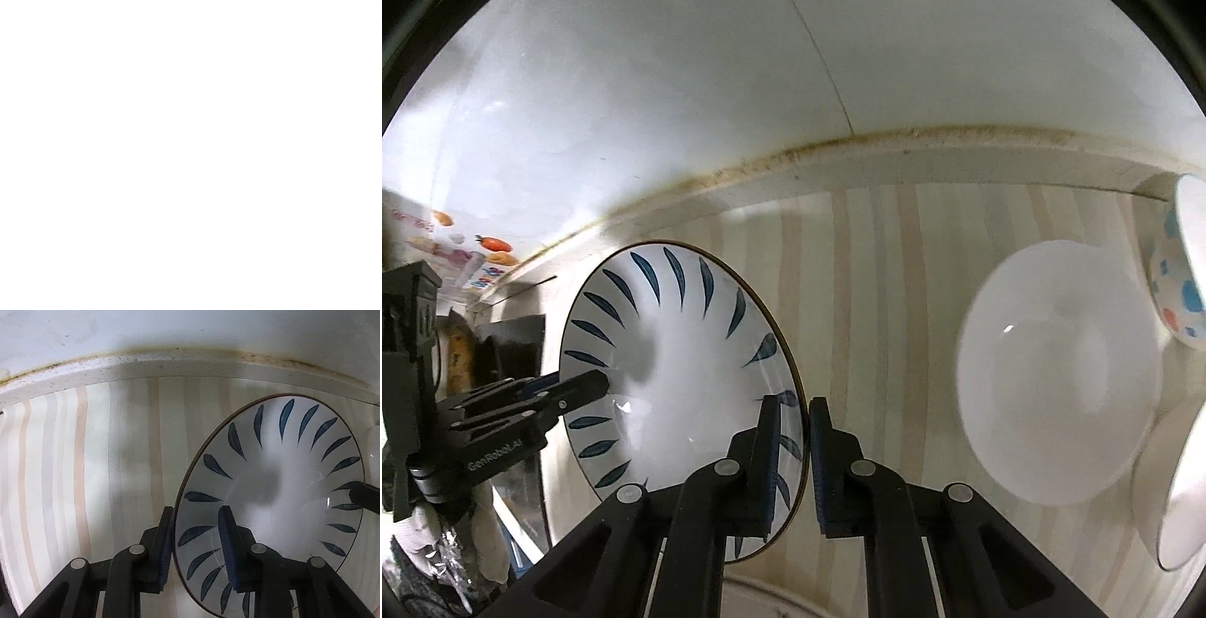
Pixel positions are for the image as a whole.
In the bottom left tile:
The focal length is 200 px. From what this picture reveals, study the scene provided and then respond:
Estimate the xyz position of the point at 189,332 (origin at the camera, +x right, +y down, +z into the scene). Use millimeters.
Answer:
(-1, -121, 155)

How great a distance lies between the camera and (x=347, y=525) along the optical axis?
0.432ft

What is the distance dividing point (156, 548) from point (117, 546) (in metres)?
0.134

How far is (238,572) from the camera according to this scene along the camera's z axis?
2.54 inches

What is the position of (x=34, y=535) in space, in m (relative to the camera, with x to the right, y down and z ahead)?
(-0.185, 0.087, 0.171)

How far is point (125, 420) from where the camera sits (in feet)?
0.688

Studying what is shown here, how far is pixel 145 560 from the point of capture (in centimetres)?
7.0

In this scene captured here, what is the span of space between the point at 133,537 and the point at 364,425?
0.430m

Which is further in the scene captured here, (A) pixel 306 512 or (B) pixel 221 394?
(B) pixel 221 394

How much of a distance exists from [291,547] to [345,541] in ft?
0.187

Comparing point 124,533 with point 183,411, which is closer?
point 124,533

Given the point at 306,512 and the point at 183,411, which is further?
the point at 183,411

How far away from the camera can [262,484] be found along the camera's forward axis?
0.140 m

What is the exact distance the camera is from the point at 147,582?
0.062m

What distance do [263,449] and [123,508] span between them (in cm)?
14.5

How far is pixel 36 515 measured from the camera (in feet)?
0.580

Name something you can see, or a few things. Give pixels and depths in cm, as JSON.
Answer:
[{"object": "desk", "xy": [81, 472], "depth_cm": 19.4}]

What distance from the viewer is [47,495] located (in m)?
0.183
